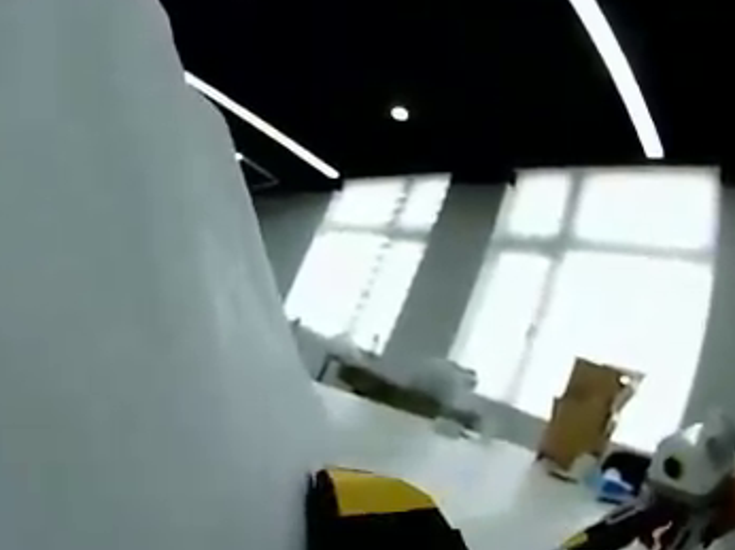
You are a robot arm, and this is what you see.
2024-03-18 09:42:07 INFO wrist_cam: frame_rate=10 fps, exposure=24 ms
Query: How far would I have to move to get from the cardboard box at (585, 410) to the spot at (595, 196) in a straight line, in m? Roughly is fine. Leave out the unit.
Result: 1.8
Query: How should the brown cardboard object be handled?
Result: Grip it gently by a firm edge so the cardboard doesn't crush or bend.
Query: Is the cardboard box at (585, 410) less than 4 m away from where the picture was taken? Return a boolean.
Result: True
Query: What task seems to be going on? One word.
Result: Unclear
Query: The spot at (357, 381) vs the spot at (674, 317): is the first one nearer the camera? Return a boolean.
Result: False
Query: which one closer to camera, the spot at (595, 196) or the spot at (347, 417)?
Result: spot at (347, 417)
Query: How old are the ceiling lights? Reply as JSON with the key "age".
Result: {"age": "can't tell from the photo"}
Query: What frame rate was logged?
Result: 10 fps
